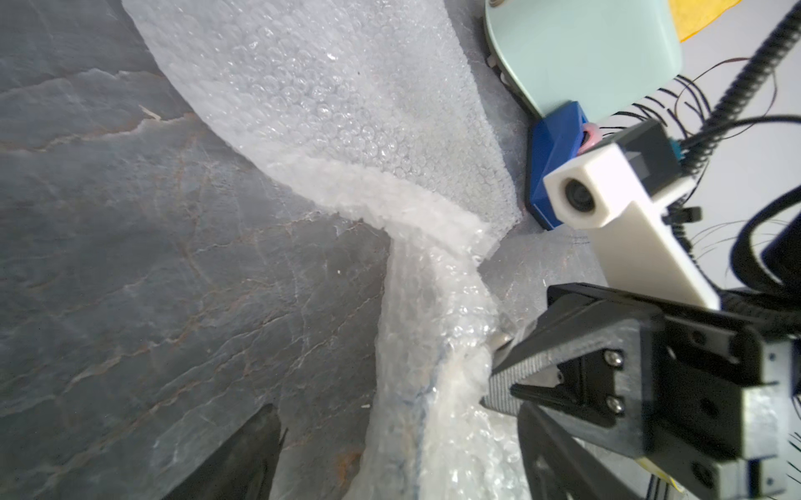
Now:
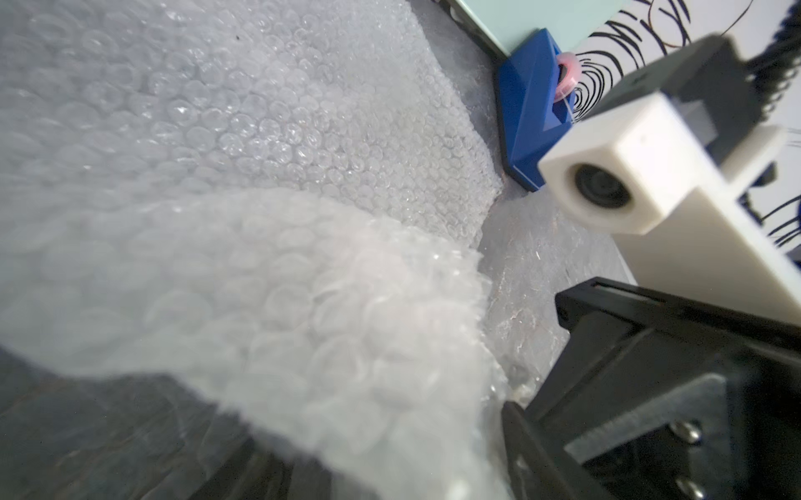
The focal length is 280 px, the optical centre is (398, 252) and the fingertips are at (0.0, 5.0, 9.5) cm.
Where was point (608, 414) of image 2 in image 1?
[564, 339]
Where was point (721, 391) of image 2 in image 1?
[636, 329]
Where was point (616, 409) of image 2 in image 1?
[570, 337]
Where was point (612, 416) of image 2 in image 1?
[566, 341]
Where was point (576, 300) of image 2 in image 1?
[561, 289]
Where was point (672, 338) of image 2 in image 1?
[616, 303]
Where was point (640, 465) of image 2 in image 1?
[586, 398]
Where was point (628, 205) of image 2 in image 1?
[594, 208]
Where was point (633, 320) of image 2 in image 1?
[595, 296]
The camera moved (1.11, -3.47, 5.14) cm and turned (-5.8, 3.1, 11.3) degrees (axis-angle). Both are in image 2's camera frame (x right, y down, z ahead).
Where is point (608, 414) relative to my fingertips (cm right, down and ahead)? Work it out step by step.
Same point in image 1: (564, 339)
Lens distortion: small
With the camera's turn undone = (564, 339) rotated by (5.8, -3.1, -11.3) degrees = (552, 276)
Disparity in y = 276 − 414 = -138 px
Pixels from centre = 276 − 252 = 24 px
Depth = (focal length × move down − pixels from centre × move ahead) / disparity = (280 × (-3.47) − 24 × 5.14) / (-138) = (-971.6 − 123.36) / (-138) = -1094.96 / (-138) = 7.9 cm
Right of the camera ≈ 5.9 cm
Down from the camera ≈ 4.4 cm
From the fingertips = (right, down, depth) − fingertips = (5.9, 4.4, 7.9) − (0.0, 5.0, 9.5) = (5.9, -0.6, -1.6) cm
Between the fingers? no
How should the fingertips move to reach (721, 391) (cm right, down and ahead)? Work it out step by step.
Same point in image 1: (636, 329)
Lens distortion: small
With the camera's turn undone = (636, 329) rotated by (5.8, -3.1, -11.3) degrees = (615, 253)
Disparity in y = 253 − 391 = -138 px
Pixels from centre = 253 − 252 = 1 px
Depth = (focal length × move down − pixels from centre × move ahead) / disparity = (280 × (-3.47) − 1 × 5.14) / (-138) = (-971.6 − 5.14) / (-138) = -976.74 / (-138) = 7.1 cm
Right of the camera ≈ 8.2 cm
Down from the camera ≈ 3.3 cm
From the fingertips = (right, down, depth) − fingertips = (8.2, 3.3, 7.1) − (0.0, 5.0, 9.5) = (8.2, -1.7, -2.4) cm
Between the fingers? no
